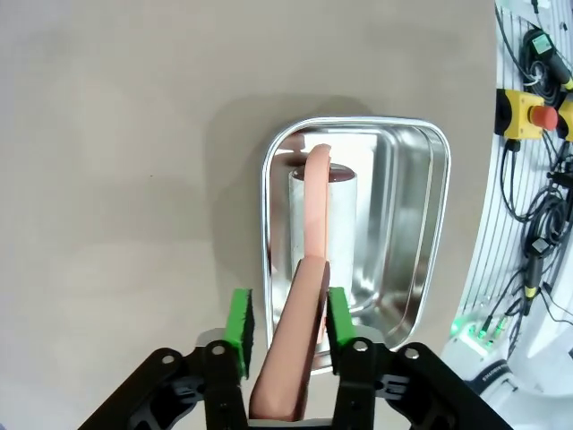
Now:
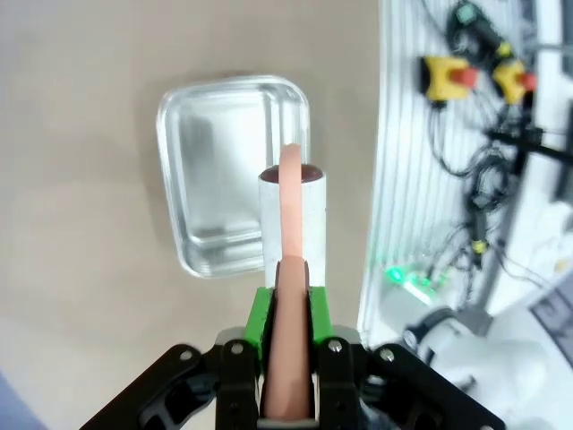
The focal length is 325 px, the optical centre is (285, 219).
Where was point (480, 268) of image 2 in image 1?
[527, 313]
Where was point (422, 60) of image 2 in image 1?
[499, 93]
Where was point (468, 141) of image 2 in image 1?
[532, 182]
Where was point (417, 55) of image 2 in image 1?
[496, 88]
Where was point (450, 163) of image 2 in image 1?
[515, 206]
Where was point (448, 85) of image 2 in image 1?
[528, 124]
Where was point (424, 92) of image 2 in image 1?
[502, 129]
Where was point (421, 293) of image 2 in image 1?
[477, 345]
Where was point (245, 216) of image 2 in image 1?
hidden
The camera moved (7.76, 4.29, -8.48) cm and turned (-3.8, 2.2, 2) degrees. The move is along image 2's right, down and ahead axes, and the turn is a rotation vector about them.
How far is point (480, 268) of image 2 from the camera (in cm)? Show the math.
Same point in image 1: (527, 313)
Lens distortion: too large to triangulate
Estimated depth: about 78.4 cm
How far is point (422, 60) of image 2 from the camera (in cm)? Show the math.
Same point in image 1: (499, 93)
Lens distortion: too large to triangulate
Estimated depth: about 50.2 cm
